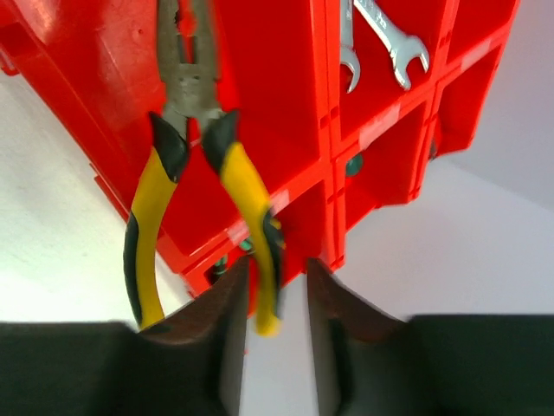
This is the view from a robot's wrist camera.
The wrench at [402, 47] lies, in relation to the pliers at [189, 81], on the right side of it in the image.
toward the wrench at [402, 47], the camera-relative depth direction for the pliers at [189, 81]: farther
